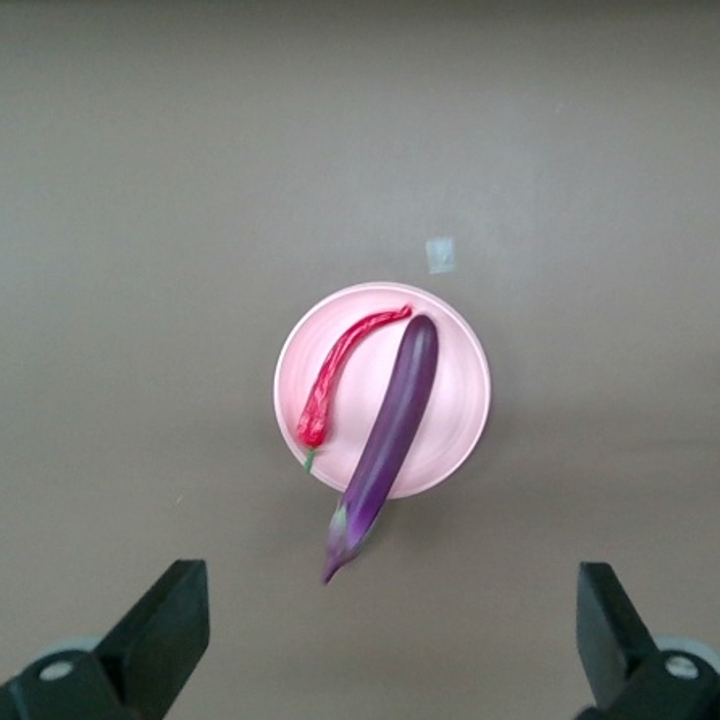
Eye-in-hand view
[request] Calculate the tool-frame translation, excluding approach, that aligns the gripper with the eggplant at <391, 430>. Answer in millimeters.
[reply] Left: 29 mm and down: 53 mm
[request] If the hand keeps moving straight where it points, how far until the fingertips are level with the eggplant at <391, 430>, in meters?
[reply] 0.389 m
